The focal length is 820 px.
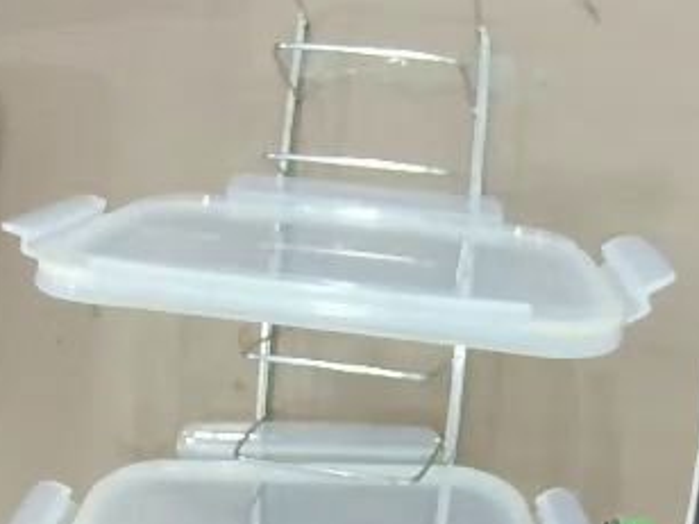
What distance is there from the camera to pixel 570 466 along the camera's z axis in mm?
366

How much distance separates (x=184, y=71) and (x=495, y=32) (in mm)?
148

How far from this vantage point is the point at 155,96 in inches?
15.47

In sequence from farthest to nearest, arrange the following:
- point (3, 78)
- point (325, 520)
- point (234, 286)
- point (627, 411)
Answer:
point (3, 78)
point (627, 411)
point (325, 520)
point (234, 286)

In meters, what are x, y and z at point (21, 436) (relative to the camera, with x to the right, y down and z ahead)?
(-0.172, 0.087, 0.402)

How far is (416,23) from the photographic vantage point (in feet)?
1.24

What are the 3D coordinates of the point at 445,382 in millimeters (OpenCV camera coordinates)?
(44, 54, 372)

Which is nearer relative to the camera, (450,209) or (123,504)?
(123,504)

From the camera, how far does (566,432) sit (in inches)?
14.44

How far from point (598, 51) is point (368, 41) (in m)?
0.11

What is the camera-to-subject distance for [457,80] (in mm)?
375

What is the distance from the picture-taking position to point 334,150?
38.2 cm

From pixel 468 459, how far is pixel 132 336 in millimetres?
172

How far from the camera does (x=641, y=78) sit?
36.3cm

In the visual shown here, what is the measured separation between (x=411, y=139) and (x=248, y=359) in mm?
128

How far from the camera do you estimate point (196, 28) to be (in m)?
0.39

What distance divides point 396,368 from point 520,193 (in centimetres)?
9.8

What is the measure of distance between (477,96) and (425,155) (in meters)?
0.04

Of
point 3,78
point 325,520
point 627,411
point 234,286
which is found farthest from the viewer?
point 3,78

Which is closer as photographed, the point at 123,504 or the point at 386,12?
the point at 123,504

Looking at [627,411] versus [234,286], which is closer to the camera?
[234,286]

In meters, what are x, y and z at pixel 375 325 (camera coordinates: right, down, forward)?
(0.007, 0.016, 0.214)

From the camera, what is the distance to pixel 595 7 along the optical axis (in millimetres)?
366
